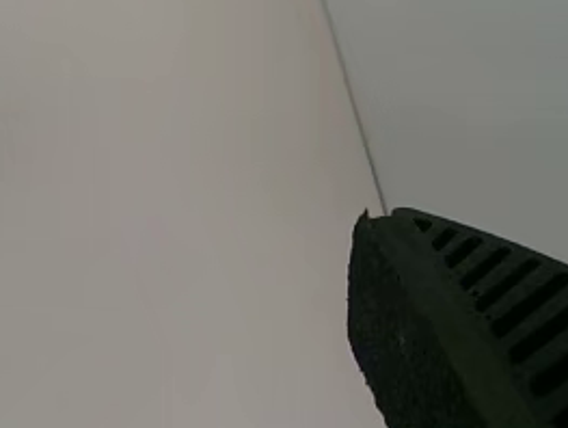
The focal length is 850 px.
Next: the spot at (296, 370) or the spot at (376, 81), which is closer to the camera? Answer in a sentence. The spot at (296, 370) is the nearer one.
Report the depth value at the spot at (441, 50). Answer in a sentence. The camera is 57.5 cm from the spot at (441, 50).
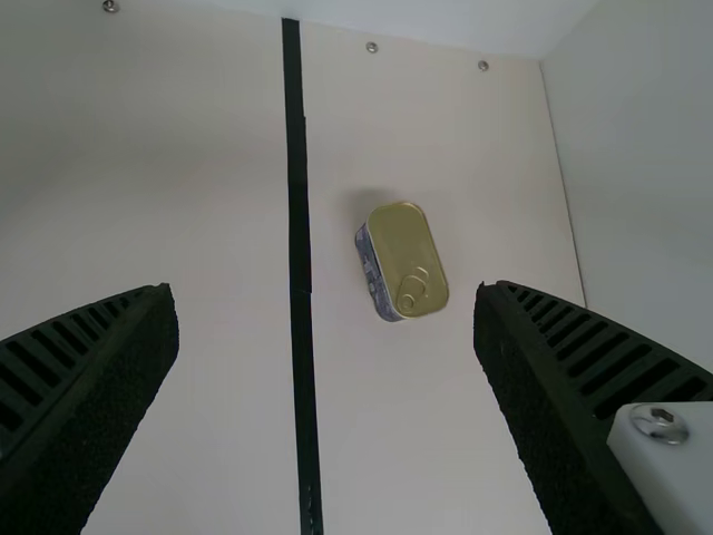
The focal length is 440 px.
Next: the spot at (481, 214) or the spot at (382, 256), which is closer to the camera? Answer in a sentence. The spot at (382, 256) is the nearer one.
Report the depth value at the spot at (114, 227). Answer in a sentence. The camera is 35.6 cm from the spot at (114, 227).
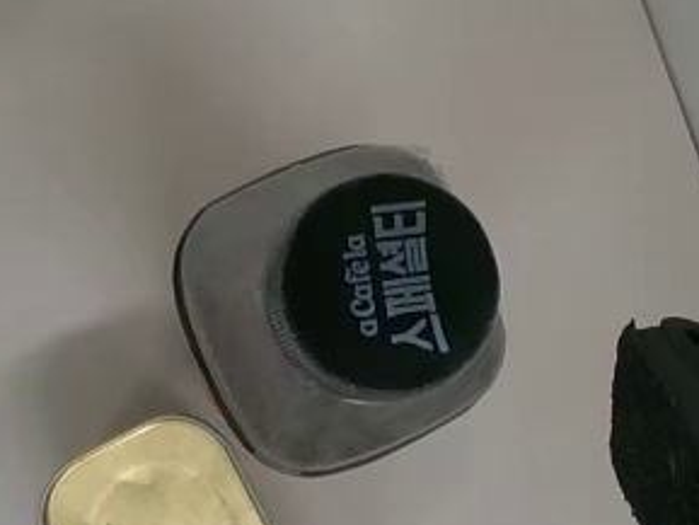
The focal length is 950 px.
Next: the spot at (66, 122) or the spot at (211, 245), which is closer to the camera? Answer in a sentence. The spot at (211, 245) is the nearer one.
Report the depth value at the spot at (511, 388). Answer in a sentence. The camera is 33.5 cm from the spot at (511, 388).
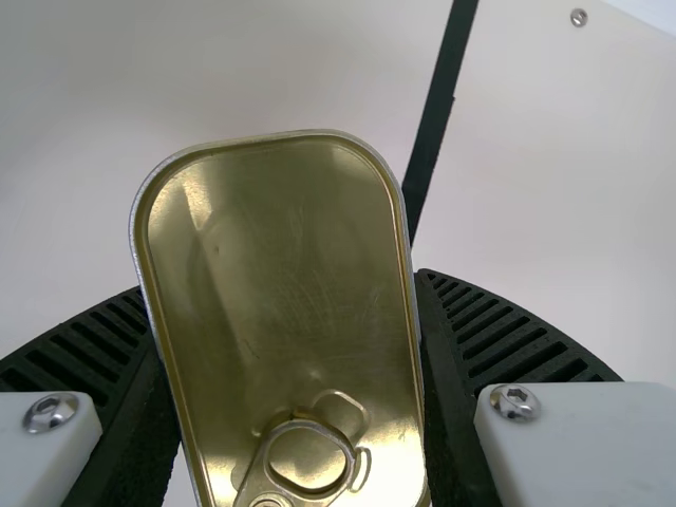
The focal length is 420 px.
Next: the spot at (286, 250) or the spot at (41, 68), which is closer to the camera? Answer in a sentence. The spot at (286, 250) is the nearer one.
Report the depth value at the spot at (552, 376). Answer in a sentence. The camera is 7.3 cm from the spot at (552, 376).
